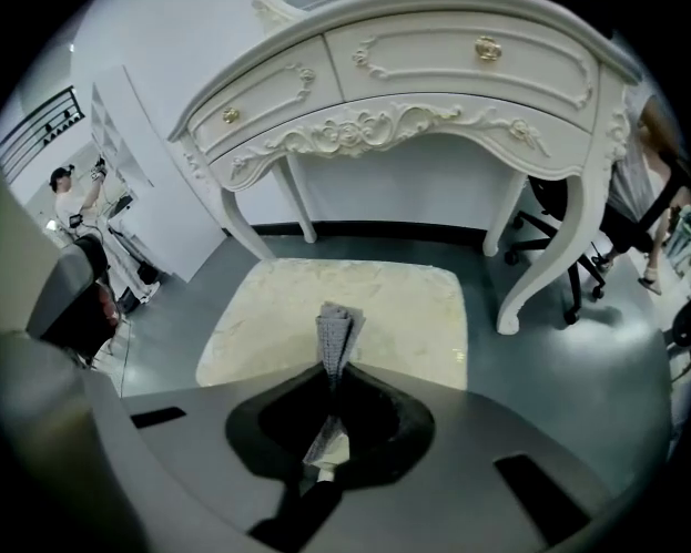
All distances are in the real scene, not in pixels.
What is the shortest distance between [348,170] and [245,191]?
69.8cm

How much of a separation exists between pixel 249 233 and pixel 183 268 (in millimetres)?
1110

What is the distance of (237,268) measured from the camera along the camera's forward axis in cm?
104.9

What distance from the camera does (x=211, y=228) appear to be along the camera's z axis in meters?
1.233

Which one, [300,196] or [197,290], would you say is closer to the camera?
[300,196]

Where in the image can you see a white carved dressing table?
[432, 83]

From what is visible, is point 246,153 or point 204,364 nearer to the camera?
point 204,364

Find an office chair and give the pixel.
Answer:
[552,233]

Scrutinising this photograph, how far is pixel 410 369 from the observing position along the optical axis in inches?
5.35

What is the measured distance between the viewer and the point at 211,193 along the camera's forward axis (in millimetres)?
402

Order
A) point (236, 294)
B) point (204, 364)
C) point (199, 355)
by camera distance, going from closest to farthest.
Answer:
point (204, 364) → point (236, 294) → point (199, 355)

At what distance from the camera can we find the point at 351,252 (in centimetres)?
88.8

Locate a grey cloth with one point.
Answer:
[337,328]

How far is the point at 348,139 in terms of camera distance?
22.6 cm

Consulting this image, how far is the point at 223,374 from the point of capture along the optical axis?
0.544ft

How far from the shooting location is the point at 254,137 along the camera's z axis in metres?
0.251

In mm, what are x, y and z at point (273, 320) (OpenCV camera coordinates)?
(-91, 56, 199)

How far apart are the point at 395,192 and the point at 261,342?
2.452ft

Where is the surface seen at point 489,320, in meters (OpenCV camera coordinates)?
(0.536, 0.161, 0.507)

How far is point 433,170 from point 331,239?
63.9 cm
